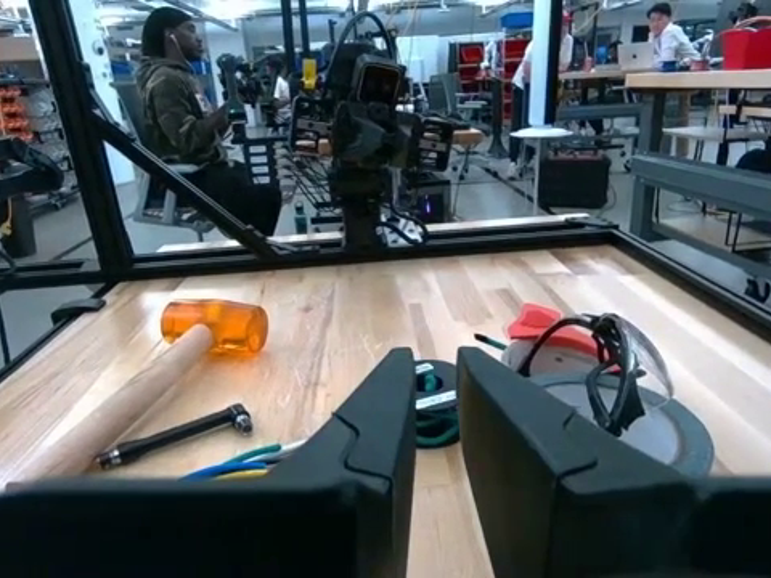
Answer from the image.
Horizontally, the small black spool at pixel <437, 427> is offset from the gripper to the right.
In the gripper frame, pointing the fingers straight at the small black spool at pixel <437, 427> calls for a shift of 3 cm to the right and 17 cm down.
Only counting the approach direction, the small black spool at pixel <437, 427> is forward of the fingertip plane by 22 cm.
